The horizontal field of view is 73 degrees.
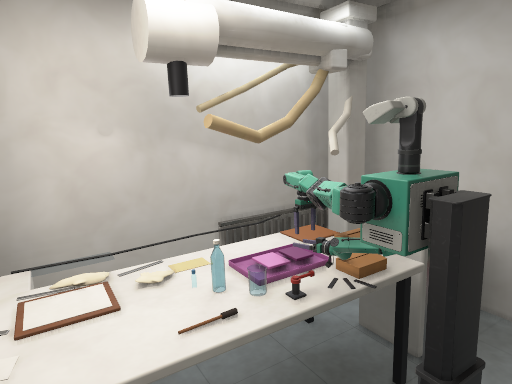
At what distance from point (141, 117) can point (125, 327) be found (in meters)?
1.669

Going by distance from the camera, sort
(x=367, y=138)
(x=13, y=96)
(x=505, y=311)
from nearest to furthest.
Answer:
1. (x=13, y=96)
2. (x=505, y=311)
3. (x=367, y=138)

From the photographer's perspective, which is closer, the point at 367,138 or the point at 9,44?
the point at 9,44

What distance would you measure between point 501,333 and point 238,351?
6.406 ft

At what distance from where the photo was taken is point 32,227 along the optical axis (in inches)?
92.17

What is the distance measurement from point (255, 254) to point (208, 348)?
0.882 meters

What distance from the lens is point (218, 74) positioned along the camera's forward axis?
9.523ft

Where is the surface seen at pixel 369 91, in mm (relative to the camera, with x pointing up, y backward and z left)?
(1038, -3584, -1172)

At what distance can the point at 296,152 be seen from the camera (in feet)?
11.329

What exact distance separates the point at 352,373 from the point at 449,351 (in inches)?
59.03

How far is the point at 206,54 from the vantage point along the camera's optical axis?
2.010m

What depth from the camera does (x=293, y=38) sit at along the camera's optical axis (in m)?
2.417

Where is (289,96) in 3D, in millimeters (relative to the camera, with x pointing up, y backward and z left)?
(912, -3317, -320)

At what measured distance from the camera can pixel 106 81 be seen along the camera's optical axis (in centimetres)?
246.1

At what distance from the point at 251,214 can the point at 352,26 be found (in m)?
1.819

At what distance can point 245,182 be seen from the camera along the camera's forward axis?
318.5cm

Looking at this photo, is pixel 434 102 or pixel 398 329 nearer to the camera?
pixel 398 329

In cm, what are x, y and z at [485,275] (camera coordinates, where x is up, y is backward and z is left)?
(-68.5, -284.6, -188.1)

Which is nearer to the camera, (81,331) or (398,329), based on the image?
(81,331)

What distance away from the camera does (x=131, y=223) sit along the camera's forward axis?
8.817 ft

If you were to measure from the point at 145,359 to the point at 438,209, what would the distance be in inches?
42.03

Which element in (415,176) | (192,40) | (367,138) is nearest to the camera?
(415,176)

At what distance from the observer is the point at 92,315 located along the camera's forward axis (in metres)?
1.500
